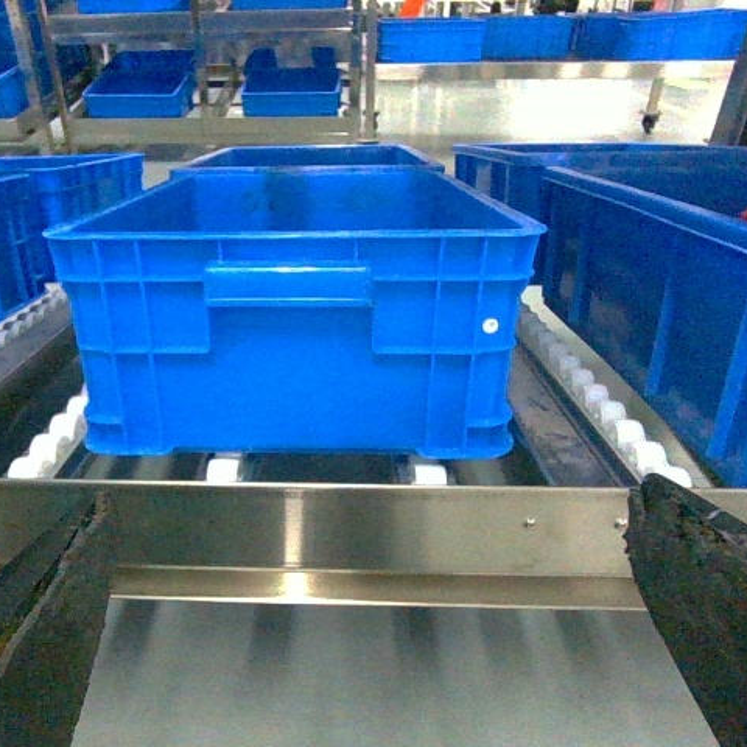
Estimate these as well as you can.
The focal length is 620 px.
aligned with the large blue crate @ (268, 310) within 2 inches?
=> no
how far do I still have to push forward to be even with the large blue crate @ (268, 310)
Write numbers in words.
=> twelve inches
